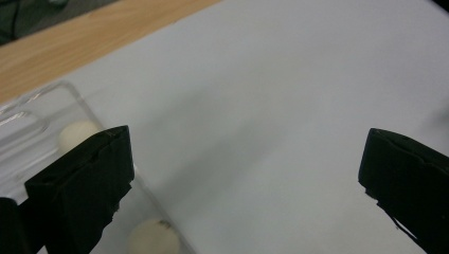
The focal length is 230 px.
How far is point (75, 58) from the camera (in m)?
0.288
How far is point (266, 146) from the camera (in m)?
0.254
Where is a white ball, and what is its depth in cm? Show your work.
Location: (154, 239)
Opposite edges: (129, 237), (177, 237)
Size in the image = 177 - 129 = 48 px
True size ≈ 3.8 cm
Distance from the camera = focal length * true size / size in the image = 230 * 3.8 / 48 = 18.2 cm
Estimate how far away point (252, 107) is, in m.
0.271
